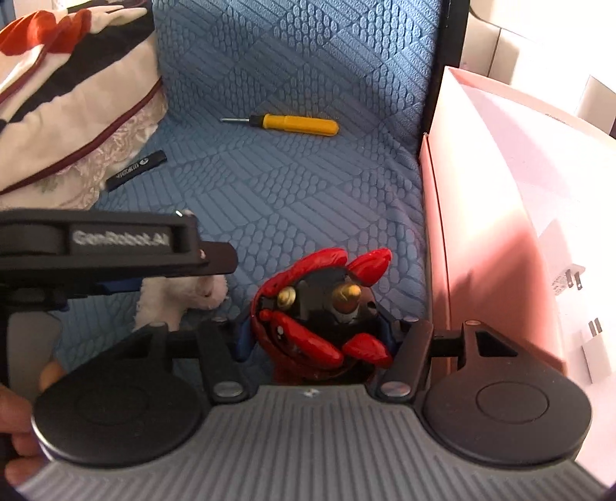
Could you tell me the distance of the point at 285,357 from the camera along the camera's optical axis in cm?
11.0

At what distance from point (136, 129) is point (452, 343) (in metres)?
0.396

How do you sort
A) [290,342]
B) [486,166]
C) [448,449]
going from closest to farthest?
[448,449]
[290,342]
[486,166]

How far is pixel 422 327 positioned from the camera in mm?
87

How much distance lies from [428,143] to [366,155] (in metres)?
0.073

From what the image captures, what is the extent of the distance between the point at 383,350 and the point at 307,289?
0.125 feet

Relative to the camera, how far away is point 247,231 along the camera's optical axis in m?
0.242

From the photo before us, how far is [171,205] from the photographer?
0.262 metres

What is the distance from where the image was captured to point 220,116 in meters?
0.346

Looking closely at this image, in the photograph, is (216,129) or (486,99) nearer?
(486,99)

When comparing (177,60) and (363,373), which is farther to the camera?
(177,60)

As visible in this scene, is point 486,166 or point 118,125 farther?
point 118,125

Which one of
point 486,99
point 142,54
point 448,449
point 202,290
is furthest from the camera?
point 142,54

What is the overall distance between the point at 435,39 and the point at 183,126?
0.331 metres

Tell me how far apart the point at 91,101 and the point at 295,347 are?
0.330m

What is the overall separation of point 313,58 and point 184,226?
0.273 metres

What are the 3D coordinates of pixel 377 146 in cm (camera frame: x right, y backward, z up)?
(8.2, -31.6, 11.0)

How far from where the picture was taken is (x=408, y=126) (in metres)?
0.299

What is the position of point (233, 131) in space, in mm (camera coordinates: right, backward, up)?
(-96, -340, 139)

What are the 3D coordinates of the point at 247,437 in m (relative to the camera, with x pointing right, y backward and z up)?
(-0.011, -0.043, -0.037)

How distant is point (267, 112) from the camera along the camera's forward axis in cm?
33.9

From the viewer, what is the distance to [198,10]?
0.787ft

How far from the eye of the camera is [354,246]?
0.233m
